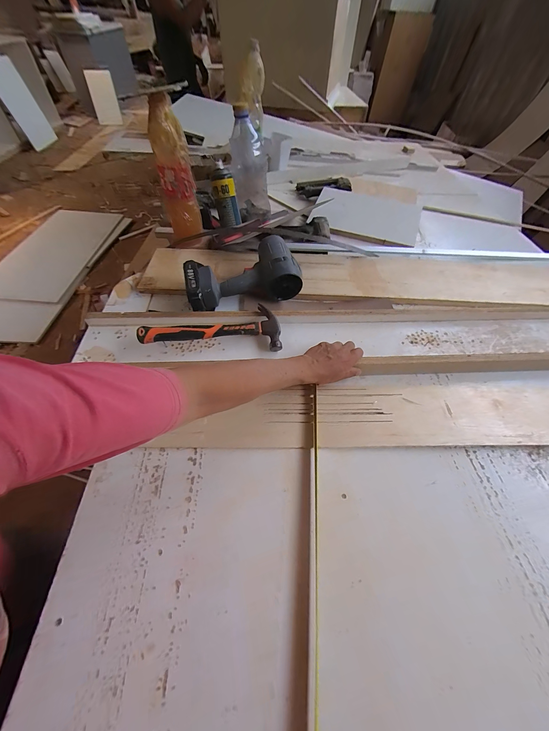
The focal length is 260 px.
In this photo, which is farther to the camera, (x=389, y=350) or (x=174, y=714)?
(x=389, y=350)

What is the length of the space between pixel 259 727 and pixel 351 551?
0.194 metres

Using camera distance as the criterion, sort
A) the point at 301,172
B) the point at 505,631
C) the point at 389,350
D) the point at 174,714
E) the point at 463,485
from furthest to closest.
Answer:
the point at 301,172
the point at 389,350
the point at 463,485
the point at 505,631
the point at 174,714

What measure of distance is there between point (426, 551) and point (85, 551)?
0.470 meters

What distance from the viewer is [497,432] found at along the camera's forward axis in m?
0.461

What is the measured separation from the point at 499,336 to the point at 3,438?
810mm

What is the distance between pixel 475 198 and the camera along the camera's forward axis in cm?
110.6

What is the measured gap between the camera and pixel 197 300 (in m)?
0.564

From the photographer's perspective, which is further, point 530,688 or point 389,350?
point 389,350

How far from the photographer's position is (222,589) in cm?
33.6

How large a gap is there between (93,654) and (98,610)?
0.127 ft

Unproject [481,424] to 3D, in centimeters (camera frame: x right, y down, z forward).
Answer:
(37.5, 10.7, 47.1)

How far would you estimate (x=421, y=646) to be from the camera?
1.012 ft

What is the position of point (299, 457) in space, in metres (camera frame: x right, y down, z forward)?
(0.042, 0.154, 0.436)

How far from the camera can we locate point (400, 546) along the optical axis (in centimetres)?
36.9

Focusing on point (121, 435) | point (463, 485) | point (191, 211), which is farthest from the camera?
point (191, 211)

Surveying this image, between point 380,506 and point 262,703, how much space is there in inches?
10.25

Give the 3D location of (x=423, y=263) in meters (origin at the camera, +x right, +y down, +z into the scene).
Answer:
(0.434, -0.298, 0.756)

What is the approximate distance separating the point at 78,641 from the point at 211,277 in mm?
587

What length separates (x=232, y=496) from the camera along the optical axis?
0.401m

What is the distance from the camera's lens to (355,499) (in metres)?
0.403

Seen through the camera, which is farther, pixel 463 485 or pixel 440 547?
pixel 463 485

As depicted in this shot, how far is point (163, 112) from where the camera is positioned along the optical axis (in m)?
0.536
